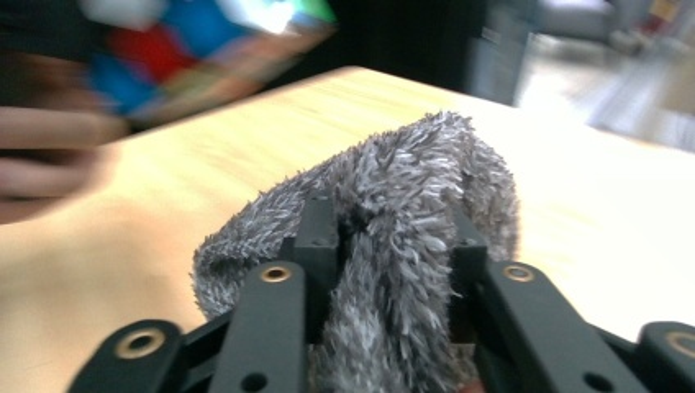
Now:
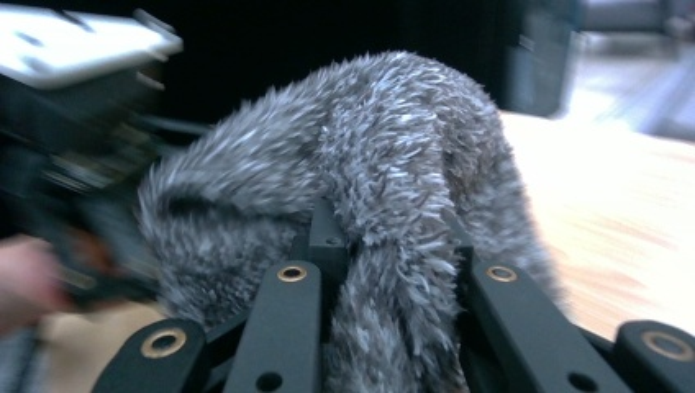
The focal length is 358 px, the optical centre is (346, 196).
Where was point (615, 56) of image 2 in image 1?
[565, 61]
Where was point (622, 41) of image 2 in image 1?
[572, 47]
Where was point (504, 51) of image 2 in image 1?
[467, 42]
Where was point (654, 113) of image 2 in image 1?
[595, 118]
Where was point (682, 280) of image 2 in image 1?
[618, 263]
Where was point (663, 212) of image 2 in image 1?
[605, 200]
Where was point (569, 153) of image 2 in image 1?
[525, 140]
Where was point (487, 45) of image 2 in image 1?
[453, 33]
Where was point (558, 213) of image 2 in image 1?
hidden
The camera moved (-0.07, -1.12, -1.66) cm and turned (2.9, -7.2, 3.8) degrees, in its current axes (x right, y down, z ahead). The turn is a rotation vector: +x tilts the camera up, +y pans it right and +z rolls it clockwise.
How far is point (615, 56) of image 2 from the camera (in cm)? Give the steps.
In image 1: (565, 61)
Lens distortion: small
Without the rotation = (565, 61) rotated by (-2.9, 7.2, -3.8) degrees = (617, 54)
Parallax in x = 617 - 615 = 2 px, too small to triangulate
Depth ≈ 258.2 cm
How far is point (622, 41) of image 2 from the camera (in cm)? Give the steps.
In image 1: (572, 47)
Lens distortion: small
Without the rotation = (572, 47) rotated by (-2.9, 7.2, -3.8) degrees = (624, 38)
Parallax in y = 38 - 41 = -3 px, too small to triangulate
Depth ≈ 286.7 cm
